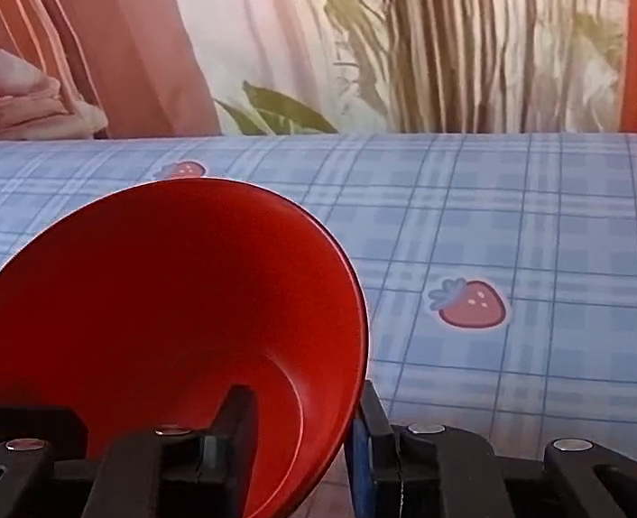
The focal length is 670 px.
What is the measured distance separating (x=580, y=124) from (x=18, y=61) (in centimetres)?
44.2

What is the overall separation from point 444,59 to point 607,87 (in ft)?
0.331

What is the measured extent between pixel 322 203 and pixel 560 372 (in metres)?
0.143

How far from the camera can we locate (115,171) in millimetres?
380

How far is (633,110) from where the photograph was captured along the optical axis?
348mm

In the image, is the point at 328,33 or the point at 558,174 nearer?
the point at 558,174

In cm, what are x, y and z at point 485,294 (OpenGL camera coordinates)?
(6.5, -1.4, -25.5)

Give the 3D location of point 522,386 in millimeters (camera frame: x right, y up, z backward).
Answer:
(70, -44, -222)

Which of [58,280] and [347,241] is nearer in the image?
[58,280]

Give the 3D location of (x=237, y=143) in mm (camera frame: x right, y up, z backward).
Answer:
(-47, 67, -387)

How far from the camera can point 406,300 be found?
0.263 meters

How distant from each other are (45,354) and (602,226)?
222mm

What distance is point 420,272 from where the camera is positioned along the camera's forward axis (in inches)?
10.67

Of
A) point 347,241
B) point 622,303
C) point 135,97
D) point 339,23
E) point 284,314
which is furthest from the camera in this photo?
point 135,97

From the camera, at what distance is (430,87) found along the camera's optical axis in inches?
16.15

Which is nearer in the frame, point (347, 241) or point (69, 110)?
point (347, 241)

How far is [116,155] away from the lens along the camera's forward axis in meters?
0.394

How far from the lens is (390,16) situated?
0.382 meters

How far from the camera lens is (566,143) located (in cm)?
32.2

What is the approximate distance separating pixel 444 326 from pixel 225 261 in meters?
0.096

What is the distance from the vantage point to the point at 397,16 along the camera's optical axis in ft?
1.247

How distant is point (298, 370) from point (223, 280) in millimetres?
35

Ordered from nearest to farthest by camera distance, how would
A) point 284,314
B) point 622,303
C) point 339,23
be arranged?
point 284,314 < point 622,303 < point 339,23
